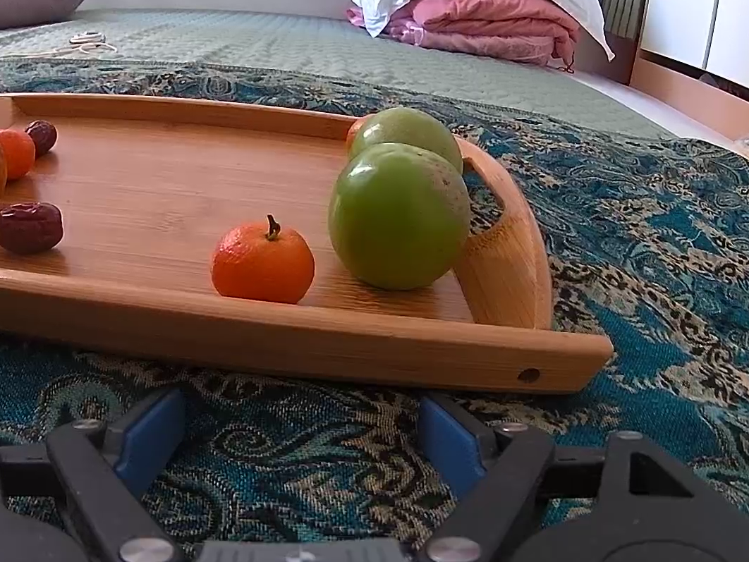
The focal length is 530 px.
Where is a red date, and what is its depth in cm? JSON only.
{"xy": [27, 227], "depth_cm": 19.6}
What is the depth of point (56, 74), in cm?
54.3
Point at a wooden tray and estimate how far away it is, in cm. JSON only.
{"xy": [168, 311], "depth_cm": 15.6}
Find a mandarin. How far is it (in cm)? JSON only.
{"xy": [262, 261], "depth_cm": 17.8}
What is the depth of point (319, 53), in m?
0.859
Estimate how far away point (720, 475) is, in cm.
13.1
